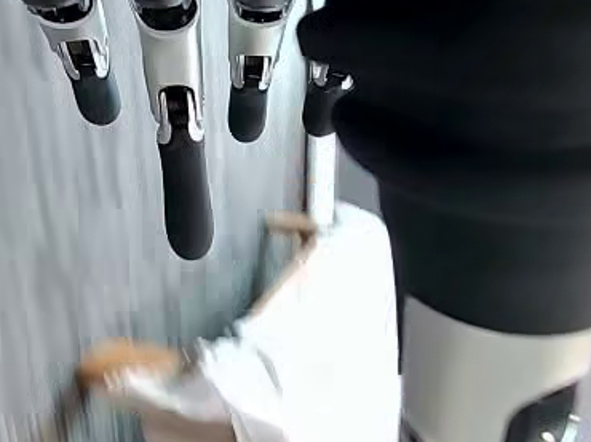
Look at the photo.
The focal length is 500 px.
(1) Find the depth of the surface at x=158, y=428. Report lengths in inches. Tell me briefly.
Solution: The depth is 30 inches.
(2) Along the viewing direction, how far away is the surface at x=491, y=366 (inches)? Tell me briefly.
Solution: Roughly 3 inches.
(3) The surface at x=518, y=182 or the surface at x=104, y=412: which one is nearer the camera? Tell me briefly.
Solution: The surface at x=518, y=182 is the nearer one.
